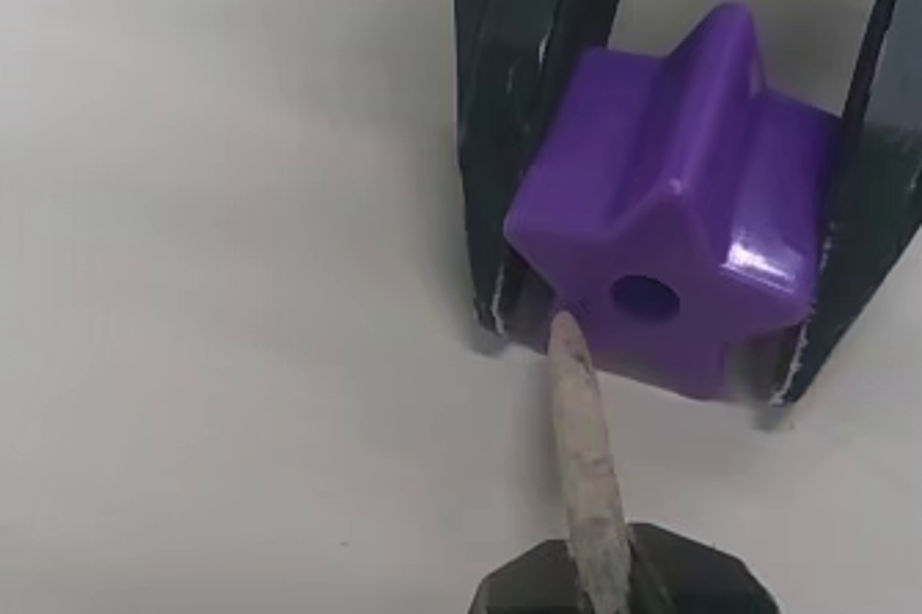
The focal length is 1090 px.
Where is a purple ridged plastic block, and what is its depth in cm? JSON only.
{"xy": [664, 213], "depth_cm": 10.8}
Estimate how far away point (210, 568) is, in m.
0.12
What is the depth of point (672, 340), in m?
0.12
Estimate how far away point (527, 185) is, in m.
0.12
